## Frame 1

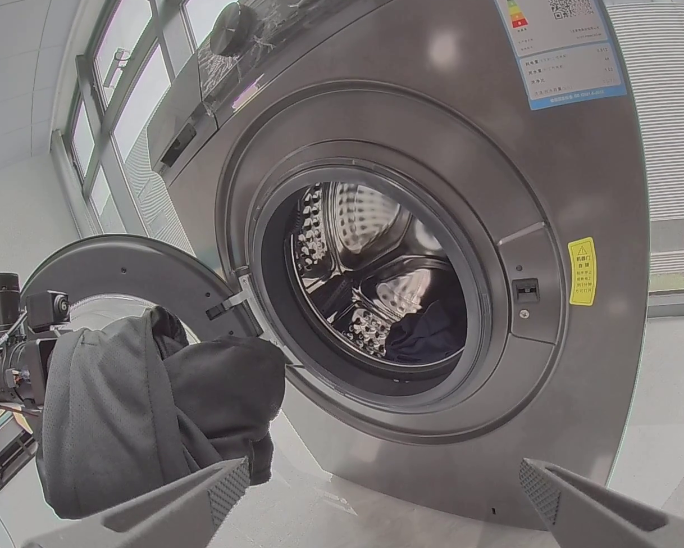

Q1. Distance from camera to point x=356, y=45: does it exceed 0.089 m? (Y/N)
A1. Y

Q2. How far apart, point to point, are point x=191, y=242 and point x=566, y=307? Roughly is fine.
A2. 0.53 m

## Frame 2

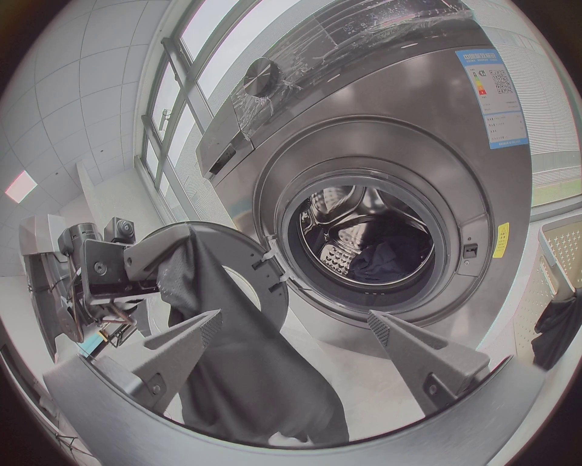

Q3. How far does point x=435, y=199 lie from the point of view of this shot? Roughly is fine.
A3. 0.15 m

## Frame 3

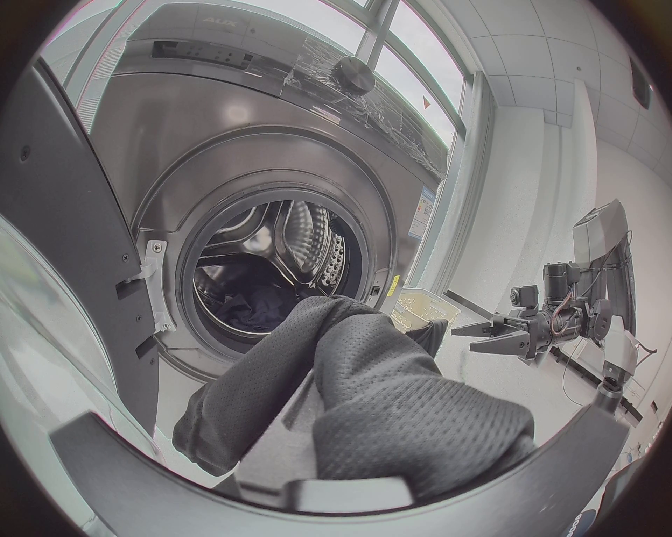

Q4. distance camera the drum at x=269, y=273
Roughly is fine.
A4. 0.55 m

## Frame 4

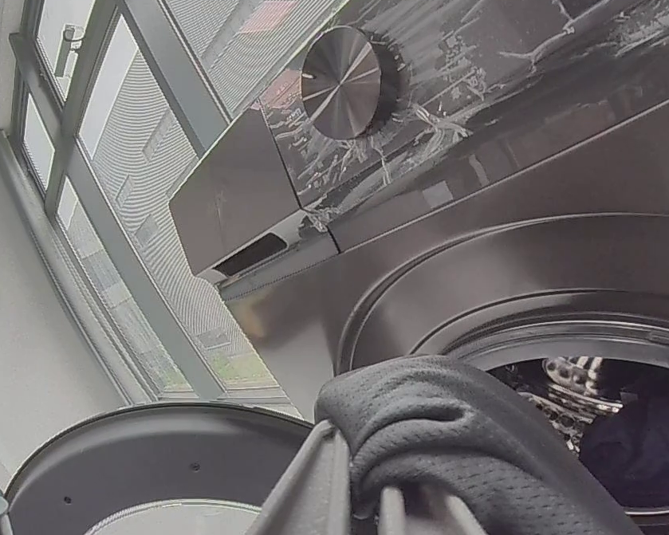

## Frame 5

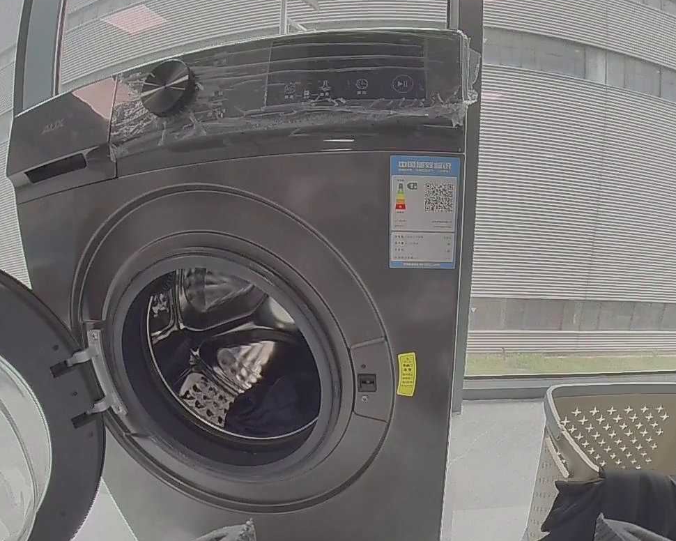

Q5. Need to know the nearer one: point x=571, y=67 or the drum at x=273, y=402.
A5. The drum at x=273, y=402

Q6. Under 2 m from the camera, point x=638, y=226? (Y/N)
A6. Y

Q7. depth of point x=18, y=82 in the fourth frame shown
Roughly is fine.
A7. 2.65 m

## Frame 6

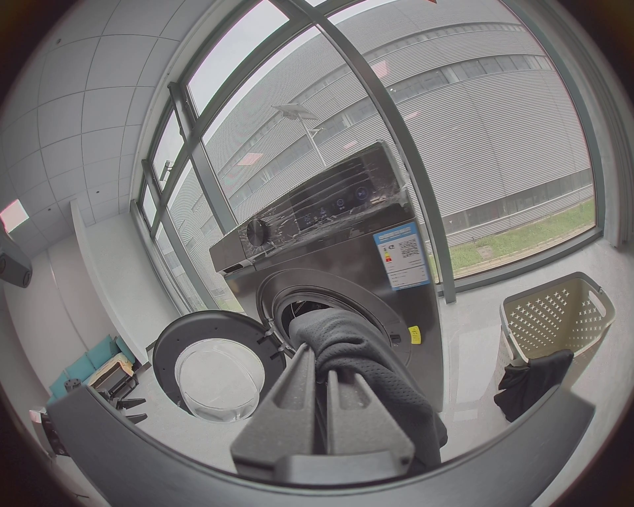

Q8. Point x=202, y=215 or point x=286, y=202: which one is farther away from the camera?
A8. Point x=202, y=215

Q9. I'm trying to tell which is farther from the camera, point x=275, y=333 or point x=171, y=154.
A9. Point x=171, y=154

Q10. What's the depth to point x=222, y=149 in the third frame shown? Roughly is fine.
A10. 0.16 m

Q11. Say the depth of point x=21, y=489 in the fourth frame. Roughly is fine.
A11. 0.31 m

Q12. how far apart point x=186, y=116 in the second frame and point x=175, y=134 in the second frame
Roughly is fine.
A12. 0.49 m

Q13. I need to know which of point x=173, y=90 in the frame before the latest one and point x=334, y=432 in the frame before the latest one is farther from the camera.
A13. Point x=334, y=432 in the frame before the latest one

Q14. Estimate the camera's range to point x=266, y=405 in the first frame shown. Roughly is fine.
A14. 0.23 m

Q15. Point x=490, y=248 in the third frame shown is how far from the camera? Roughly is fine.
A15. 1.73 m

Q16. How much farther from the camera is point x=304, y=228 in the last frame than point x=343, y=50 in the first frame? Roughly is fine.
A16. 0.08 m

